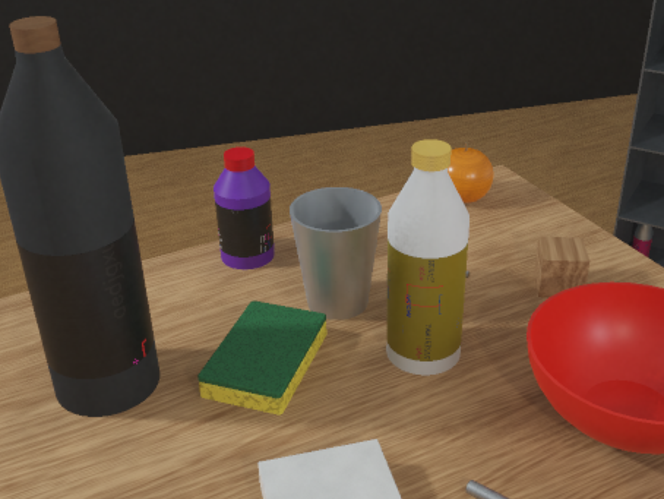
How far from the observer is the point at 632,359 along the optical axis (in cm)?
71.4

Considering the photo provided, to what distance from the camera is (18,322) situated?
800 millimetres

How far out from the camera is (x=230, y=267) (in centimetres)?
87.3

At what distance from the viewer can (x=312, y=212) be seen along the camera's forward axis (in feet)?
2.615

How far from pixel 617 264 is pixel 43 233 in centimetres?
56.2

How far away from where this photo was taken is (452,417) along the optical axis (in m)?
0.677

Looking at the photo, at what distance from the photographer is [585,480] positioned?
61.9 cm

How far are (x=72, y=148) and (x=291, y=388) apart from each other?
0.864ft

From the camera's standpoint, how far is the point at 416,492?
2.011 ft

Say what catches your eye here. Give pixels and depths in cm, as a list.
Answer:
- bowl (644, 366): 71.0 cm
- cube (560, 264): 79.3 cm

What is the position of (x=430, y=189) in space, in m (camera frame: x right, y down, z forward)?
(0.076, -0.046, 0.646)

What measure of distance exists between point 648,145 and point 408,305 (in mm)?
1748

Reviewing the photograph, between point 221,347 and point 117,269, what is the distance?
0.429 ft

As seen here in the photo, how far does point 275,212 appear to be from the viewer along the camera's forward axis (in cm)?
284.7

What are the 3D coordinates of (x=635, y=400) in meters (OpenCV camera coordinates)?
(0.245, 0.122, 0.684)
